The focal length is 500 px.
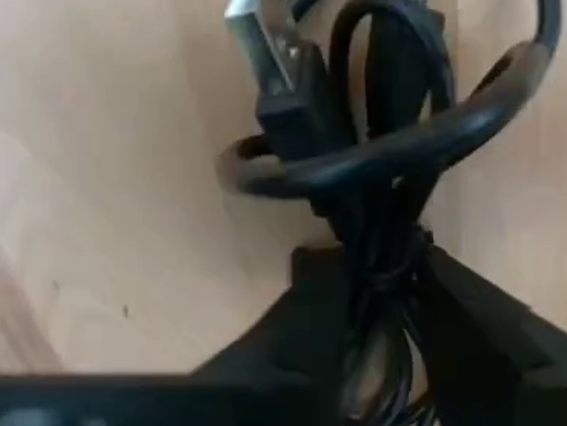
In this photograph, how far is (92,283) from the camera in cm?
8.7

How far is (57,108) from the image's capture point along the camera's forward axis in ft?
0.250

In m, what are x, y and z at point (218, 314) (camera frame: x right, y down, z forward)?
(-0.011, 0.018, 0.091)

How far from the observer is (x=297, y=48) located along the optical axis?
0.068 metres

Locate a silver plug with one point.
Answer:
(266, 26)

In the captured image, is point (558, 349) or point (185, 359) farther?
point (185, 359)

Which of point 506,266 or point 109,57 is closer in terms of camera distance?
point 109,57

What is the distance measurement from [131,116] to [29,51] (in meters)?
0.016

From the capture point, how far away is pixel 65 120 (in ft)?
0.253

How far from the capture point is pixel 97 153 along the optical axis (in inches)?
3.14

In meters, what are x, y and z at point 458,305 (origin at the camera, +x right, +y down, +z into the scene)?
(0.028, 0.015, 0.077)

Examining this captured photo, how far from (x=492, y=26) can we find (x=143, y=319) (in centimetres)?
7.6

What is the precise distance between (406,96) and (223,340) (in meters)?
0.055

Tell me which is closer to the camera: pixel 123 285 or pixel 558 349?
pixel 558 349

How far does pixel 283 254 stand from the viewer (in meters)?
0.092

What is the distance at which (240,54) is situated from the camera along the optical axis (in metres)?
0.072

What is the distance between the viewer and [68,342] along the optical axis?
0.305 ft
